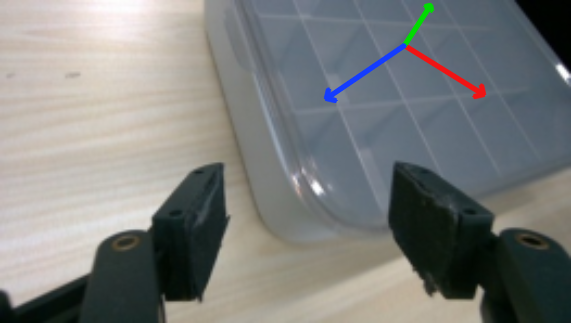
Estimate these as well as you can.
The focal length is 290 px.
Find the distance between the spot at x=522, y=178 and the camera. 0.20 meters.
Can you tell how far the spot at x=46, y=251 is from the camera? 0.15 meters.
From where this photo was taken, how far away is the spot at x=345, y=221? 0.14 meters.
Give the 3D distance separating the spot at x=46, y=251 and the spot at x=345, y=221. 0.16 meters.
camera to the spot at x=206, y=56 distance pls 0.24 meters.
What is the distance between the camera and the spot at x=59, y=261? 0.15 meters.
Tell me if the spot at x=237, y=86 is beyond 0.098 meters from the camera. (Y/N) Y.
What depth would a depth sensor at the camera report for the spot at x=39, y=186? 0.16 meters.
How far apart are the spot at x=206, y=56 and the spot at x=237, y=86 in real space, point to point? 0.07 meters.
